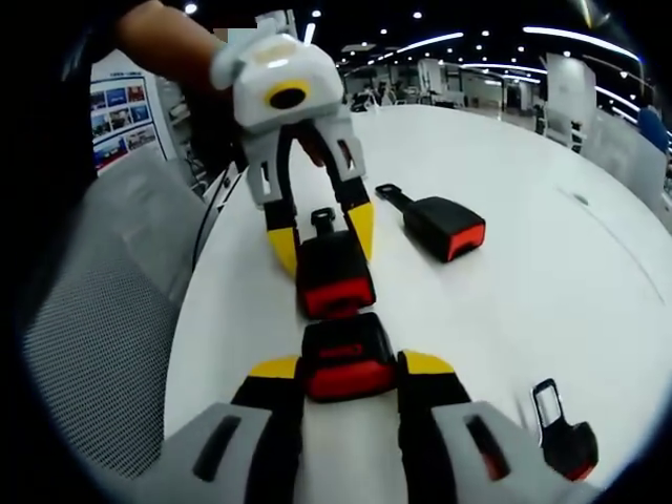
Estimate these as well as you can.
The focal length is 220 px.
The camera's distance to the point at (410, 235) is greater than its distance to the point at (508, 385) by 117 mm.
The z-distance from the camera to the point at (529, 306) is 124 mm.
Looking at the point at (365, 291) and the point at (396, 426), the camera sits closer to the point at (396, 426).
